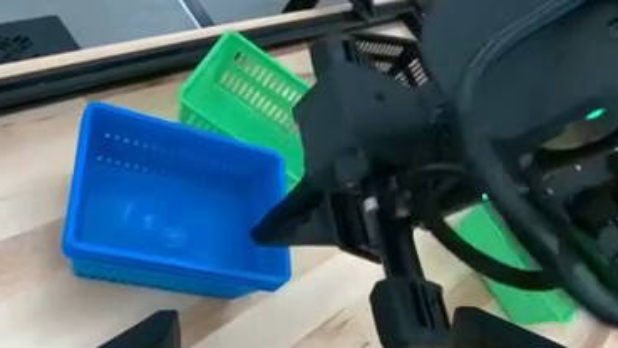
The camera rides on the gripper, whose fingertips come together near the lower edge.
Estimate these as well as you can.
[INFO] fingertip aim correction toward the green basket at (240, 92): Left: 3.7 centimeters / up: 1.0 centimeters
[INFO] the blue basket at (178, 186) horizontal side vs hand: Left
